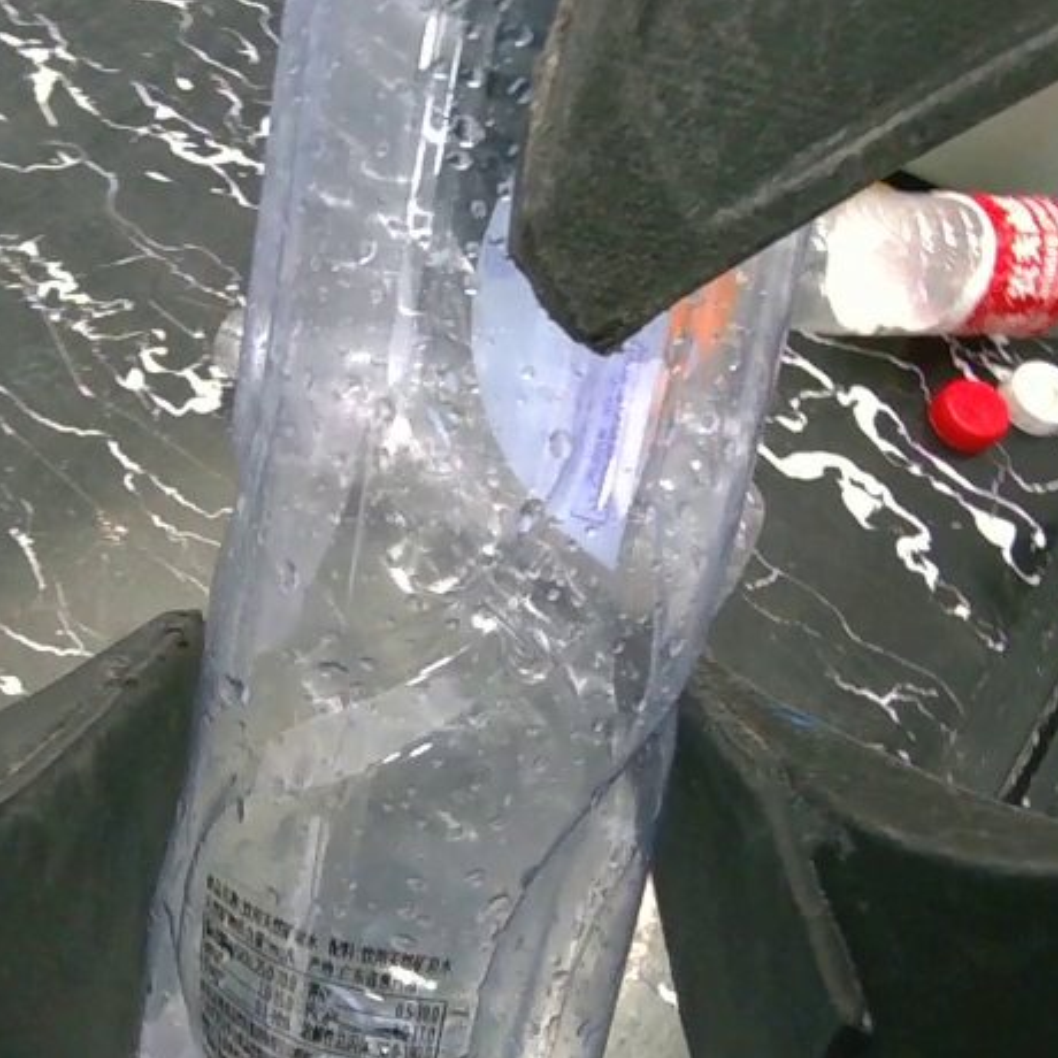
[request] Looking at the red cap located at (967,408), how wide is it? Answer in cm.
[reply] about 3.2 centimetres
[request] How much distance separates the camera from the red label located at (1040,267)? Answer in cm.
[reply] about 41.7 centimetres
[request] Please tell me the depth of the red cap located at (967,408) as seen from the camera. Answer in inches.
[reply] about 17.2 inches
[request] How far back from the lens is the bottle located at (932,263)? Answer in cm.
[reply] about 41.7 centimetres
